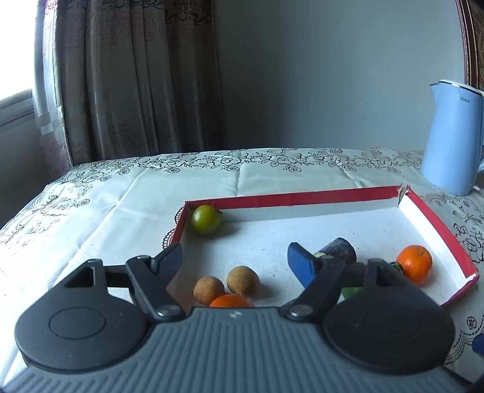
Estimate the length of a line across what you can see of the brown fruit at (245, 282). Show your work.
Actual span ≈ 2.8 cm
Edges: (228, 273), (257, 288)
Span in the image = √((257 − 228)² + (288 − 273)²) = 33 px
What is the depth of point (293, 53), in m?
0.89
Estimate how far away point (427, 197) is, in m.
0.30
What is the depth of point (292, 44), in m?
0.87
